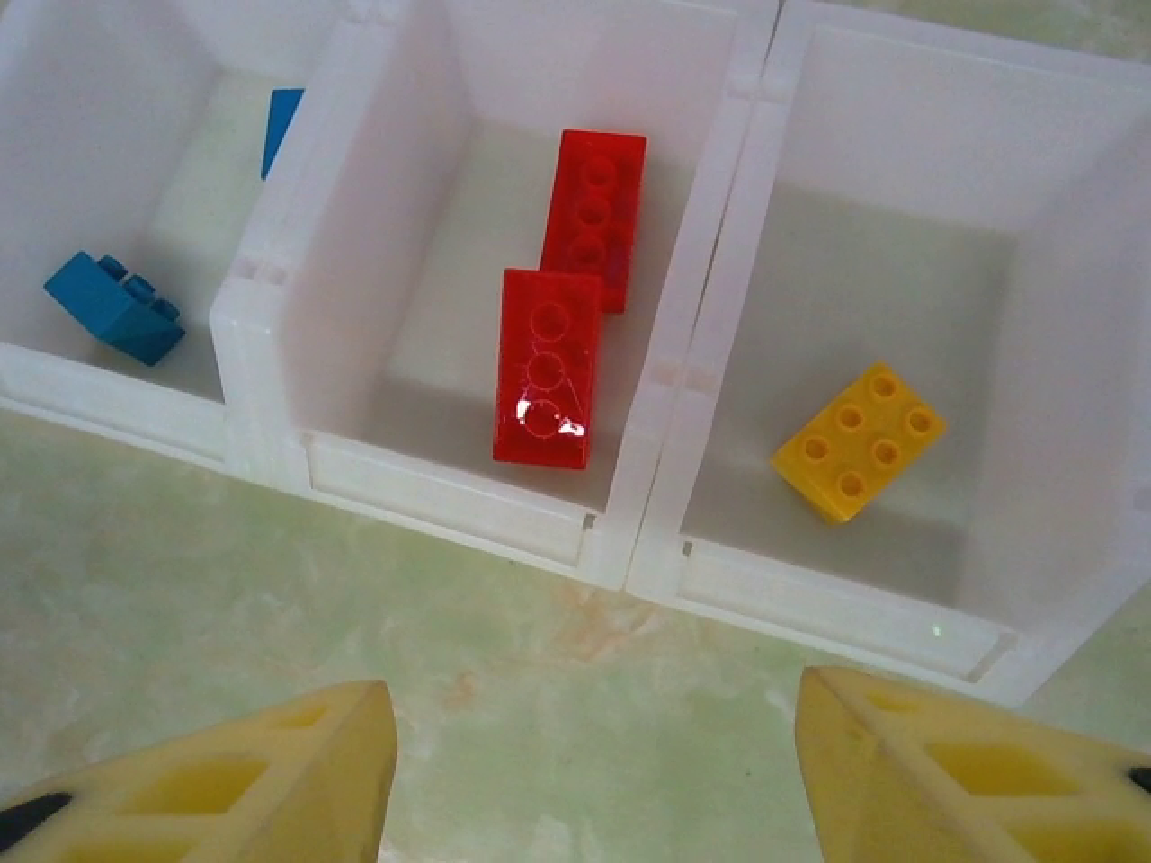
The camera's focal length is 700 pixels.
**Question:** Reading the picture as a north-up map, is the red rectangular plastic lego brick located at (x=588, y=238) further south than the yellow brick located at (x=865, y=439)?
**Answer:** no

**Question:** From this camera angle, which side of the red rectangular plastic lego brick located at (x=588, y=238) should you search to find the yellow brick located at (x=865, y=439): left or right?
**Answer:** right

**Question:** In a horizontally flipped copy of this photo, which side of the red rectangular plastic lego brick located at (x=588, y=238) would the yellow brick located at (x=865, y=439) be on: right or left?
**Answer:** left

